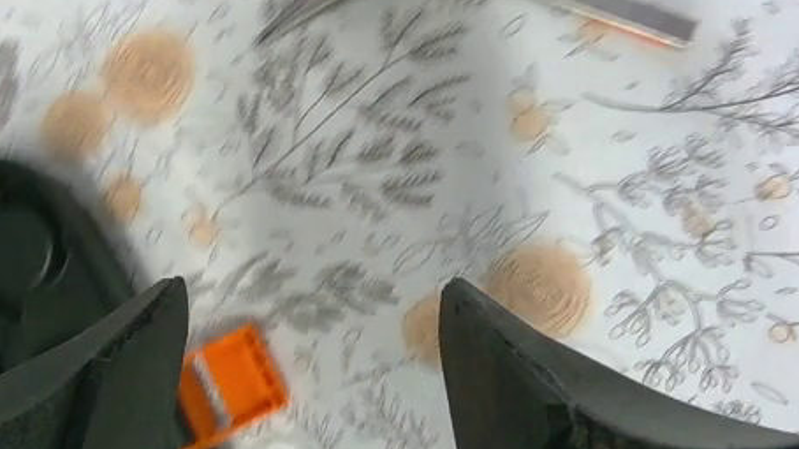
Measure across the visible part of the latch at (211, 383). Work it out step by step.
Physical size ≈ 3.7 cm
Opposite edges: (195, 350), (236, 432)
Apparent size = sqrt((236 - 195)^2 + (432 - 350)^2) = 92 px
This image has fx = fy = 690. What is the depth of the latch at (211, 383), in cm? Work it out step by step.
Depth = focal length * physical size / apparent size = 690 * 3.7 / 92 = 27.8 cm
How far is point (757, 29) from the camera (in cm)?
25.4
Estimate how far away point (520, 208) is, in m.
0.27
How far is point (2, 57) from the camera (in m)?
0.30
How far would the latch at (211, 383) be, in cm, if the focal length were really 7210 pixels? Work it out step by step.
Depth = focal length * physical size / apparent size = 7210 * 3.7 / 92 = 290.0 cm
